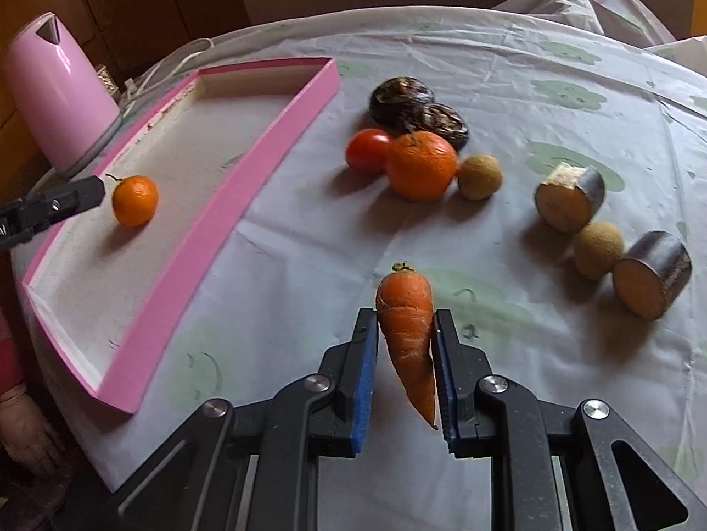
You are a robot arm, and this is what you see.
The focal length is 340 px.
When the small tan round fruit located at 480,177 is dragged toward the photo's centre, which side of it leads, left or right?
Left.
A crop window starts centred on the image; to move it farther from the tray located at 208,180, should it slide left or right?
Right.
Suppose a half-photo thumbnail must exclude the small tan round fruit located at 480,177. Which half, left or right, should it show?
Left.
Suppose a radar at the camera lens pinged once. Would the echo off the carrot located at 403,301 arrive after the echo off the small tan round fruit located at 480,177?
No.
If the photo is rotated 90 degrees clockwise, which ends up farther left: the small tan round fruit located at 480,177 or the carrot?
The carrot.
